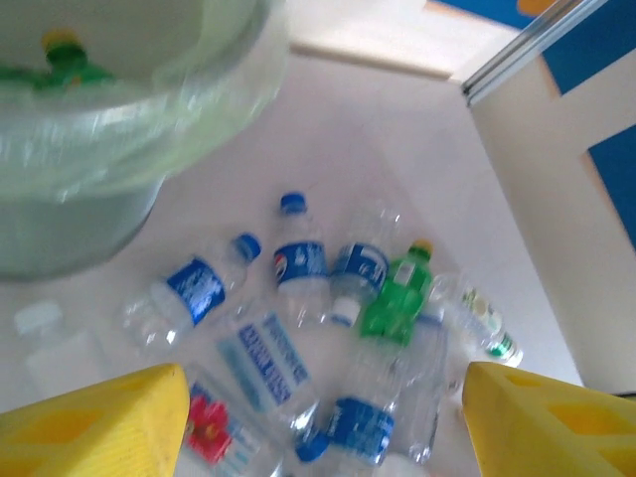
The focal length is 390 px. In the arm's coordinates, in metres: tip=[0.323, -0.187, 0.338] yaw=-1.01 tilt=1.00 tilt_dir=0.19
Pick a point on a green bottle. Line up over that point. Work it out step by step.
Green bottle: pixel (65, 60)
Going straight down, the gripper lands at: (150, 414)
Gap right in the picture ≈ -0.130 m
Gap up in the picture ≈ 0.280 m
Picture right, in the arm's axes = (cos(yaw), sin(yaw)) = (cos(-1.01), sin(-1.01)) = (0.532, -0.847)
Picture up, in the arm's axes = (-sin(yaw), cos(yaw)) = (0.847, 0.532)
Move = gap right × picture right + gap up × picture up = -0.130 × (0.532, -0.847) + 0.280 × (0.847, 0.532) = (0.168, 0.259) m
Target = tip + move = (0.323, -0.187) + (0.168, 0.259) = (0.491, 0.072) m
Distance to move = √(0.168² + 0.259²) = 0.309 m
Already lined up (within 0.02 m)? 0.309 ≥ 0.02, so no
